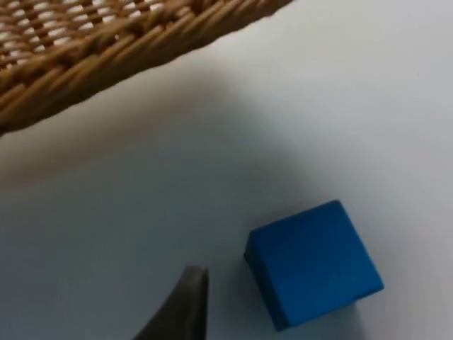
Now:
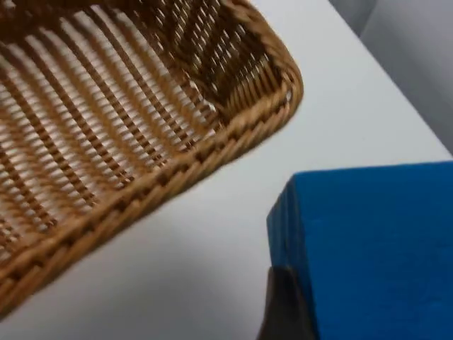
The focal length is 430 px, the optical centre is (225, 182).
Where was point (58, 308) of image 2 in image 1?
[111, 177]
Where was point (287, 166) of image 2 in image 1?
[405, 22]
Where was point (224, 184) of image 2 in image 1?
[318, 43]
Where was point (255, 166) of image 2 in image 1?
[361, 21]
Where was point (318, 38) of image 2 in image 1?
out of view
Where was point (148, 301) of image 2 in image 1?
[218, 177]
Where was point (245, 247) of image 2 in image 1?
[343, 121]
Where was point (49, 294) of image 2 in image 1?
[100, 160]
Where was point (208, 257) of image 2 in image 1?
[294, 130]
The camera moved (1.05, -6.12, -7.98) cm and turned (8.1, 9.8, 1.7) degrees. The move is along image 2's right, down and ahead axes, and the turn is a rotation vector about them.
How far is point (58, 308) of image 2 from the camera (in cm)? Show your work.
In image 1: (111, 177)
Lens distortion: small
Without the rotation = (111, 177) rotated by (-8.1, -9.8, -1.7) degrees = (27, 245)
Parallax in y = 245 − 308 = -63 px
Pixels from centre = 245 − 182 = 63 px
Depth = (focal length × move down − pixels from centre × move ahead) ÷ parallax = (430 × (-6.12) − 63 × (-7.98)) ÷ (-63) = (-2631.6 − (-502.74)) ÷ (-63) = -2128.86 ÷ (-63) = 33.8 cm
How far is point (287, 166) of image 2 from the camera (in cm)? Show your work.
In image 1: (405, 22)
Lens distortion: small
Without the rotation = (405, 22) rotated by (-8.1, -9.8, -1.7) degrees = (315, 91)
Parallax in y = 91 − 166 = -75 px
Pixels from centre = 91 − 182 = -91 px
Depth = (focal length × move down − pixels from centre × move ahead) ÷ parallax = (430 × (-6.12) − (-91) × (-7.98)) ÷ (-75) = (-2631.6 − 726.18) ÷ (-75) = -3357.78 ÷ (-75) = 44.8 cm
